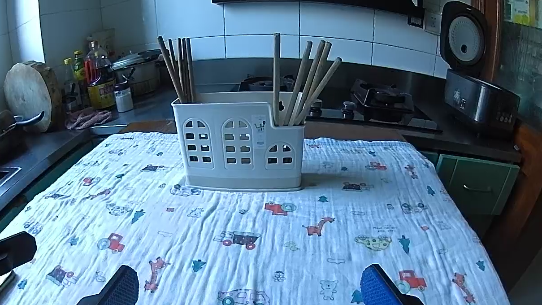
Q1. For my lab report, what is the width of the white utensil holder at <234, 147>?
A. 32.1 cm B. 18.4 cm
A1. B

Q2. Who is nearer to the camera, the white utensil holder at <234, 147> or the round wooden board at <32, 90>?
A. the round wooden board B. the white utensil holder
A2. B

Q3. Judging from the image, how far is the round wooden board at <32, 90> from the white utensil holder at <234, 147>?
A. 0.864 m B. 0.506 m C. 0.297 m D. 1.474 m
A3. A

